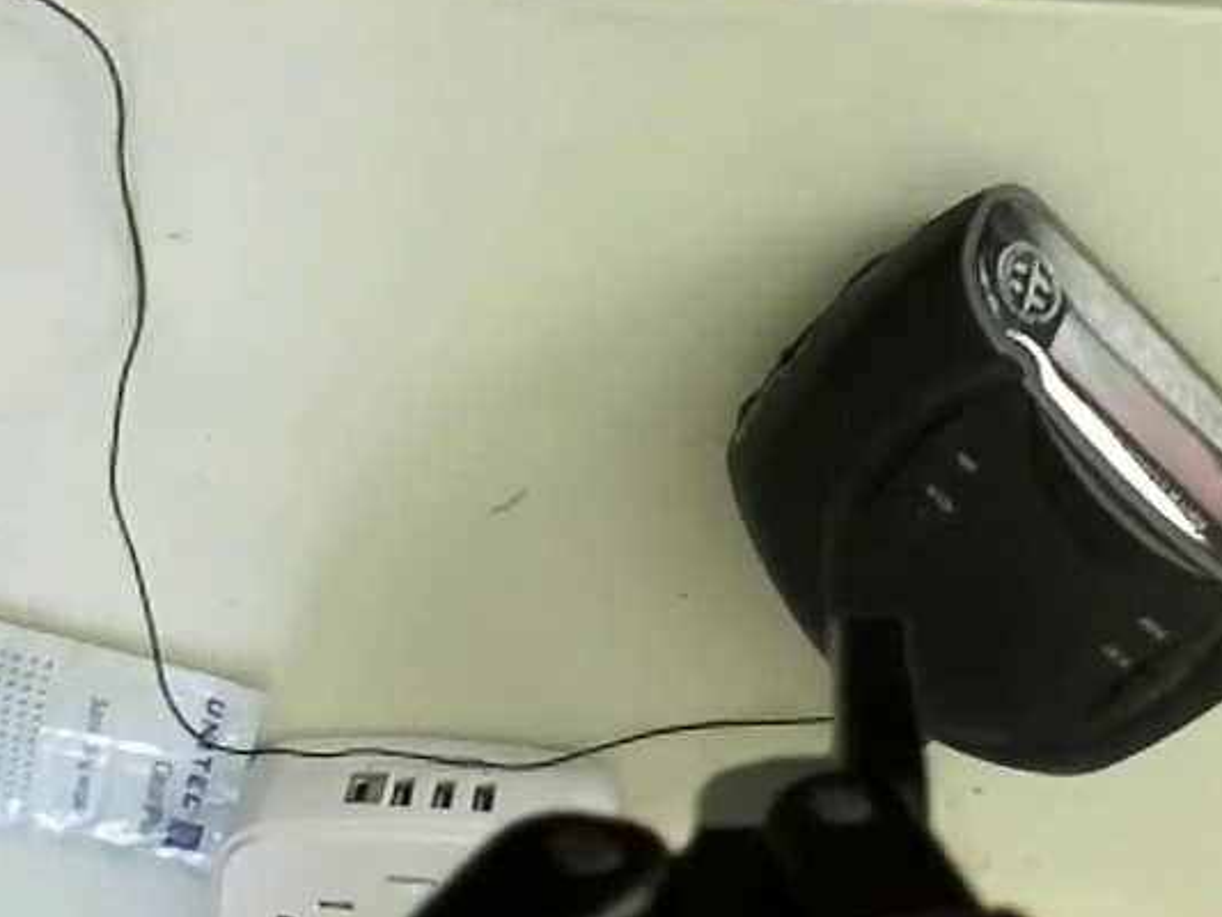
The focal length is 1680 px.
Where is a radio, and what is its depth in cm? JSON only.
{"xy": [1030, 528], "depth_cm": 36.9}
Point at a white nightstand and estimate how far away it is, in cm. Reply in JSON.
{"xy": [480, 225], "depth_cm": 38.2}
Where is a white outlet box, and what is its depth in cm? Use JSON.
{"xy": [340, 890], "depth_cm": 41.2}
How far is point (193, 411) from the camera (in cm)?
39.7
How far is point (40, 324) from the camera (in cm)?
38.5
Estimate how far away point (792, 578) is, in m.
0.382
